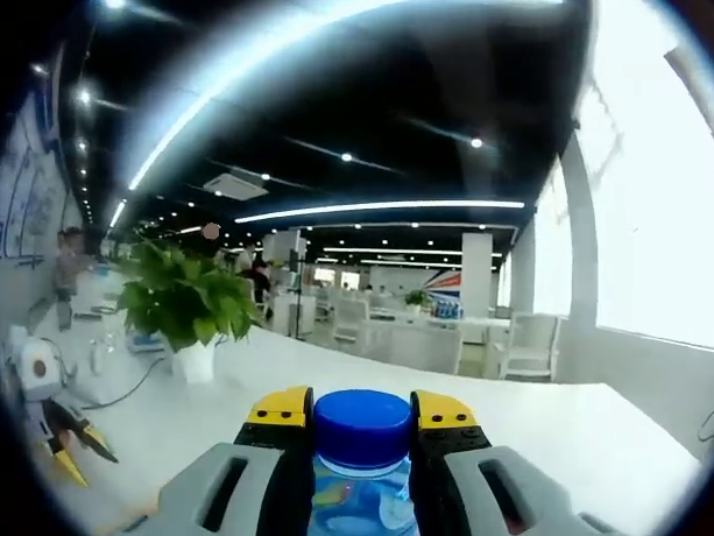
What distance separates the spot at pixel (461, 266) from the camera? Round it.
15 ft

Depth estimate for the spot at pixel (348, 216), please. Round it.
15 ft

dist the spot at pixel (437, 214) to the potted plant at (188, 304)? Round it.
15 ft

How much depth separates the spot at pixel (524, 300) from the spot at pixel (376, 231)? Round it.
5 ft

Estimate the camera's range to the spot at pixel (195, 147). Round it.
9 ft

